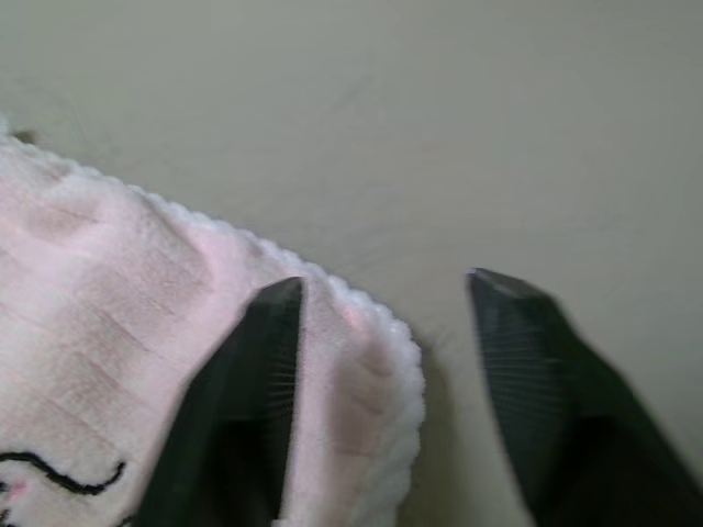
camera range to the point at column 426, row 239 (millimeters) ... 172
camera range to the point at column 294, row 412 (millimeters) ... 82
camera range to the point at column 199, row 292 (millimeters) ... 130
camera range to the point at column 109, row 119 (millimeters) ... 223
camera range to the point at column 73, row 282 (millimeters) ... 124
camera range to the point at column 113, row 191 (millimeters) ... 151
